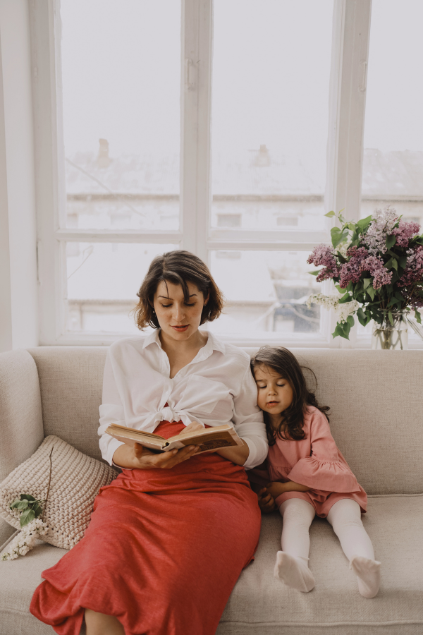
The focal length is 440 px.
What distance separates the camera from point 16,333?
197cm

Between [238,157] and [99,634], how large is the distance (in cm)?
200

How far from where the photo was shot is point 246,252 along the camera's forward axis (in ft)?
7.43

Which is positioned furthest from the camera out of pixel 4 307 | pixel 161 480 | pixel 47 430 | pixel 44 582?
pixel 4 307

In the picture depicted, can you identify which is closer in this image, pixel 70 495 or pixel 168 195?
pixel 70 495

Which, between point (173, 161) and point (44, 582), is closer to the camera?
point (44, 582)

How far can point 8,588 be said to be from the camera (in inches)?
42.6

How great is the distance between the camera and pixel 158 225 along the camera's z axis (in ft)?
7.34

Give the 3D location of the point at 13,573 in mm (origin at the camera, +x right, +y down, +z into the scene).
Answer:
(-511, 660, 1128)

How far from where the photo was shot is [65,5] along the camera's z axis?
213 centimetres

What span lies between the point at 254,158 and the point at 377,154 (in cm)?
62

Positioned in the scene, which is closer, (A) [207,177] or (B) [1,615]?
(B) [1,615]

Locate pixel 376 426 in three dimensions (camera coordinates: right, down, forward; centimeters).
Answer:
(62, 41, 163)

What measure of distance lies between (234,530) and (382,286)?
41.7 inches

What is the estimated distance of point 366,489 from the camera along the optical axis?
63.9 inches

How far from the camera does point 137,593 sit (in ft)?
3.21

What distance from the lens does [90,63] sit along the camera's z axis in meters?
2.16

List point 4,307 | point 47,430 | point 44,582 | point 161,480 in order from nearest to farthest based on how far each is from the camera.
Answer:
point 44,582
point 161,480
point 47,430
point 4,307

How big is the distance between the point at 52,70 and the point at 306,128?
1268 millimetres

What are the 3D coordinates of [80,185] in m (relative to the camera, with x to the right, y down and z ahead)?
(-0.67, -0.67, 2.23)

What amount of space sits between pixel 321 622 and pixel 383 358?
929 mm

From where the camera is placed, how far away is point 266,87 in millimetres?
2188

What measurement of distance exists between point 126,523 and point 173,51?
6.88ft
